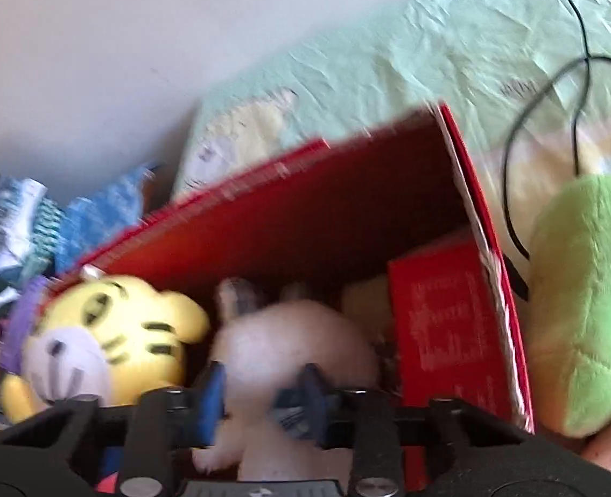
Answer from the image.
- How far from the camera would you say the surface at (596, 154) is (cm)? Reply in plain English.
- The camera is separated from the surface at (596, 154) by 22.2 centimetres.
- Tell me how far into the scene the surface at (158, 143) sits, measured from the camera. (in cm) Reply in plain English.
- The z-distance from the camera to the surface at (158, 143) is 63.7 centimetres.
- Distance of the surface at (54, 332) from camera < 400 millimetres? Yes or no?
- yes
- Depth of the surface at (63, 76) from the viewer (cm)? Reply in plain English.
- The z-distance from the camera to the surface at (63, 76) is 49.3 centimetres.
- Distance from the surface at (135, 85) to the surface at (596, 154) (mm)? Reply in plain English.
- Going straight from the surface at (596, 154) to the surface at (135, 85) covers 574 millimetres.
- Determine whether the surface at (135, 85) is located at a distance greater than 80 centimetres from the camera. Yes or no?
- no
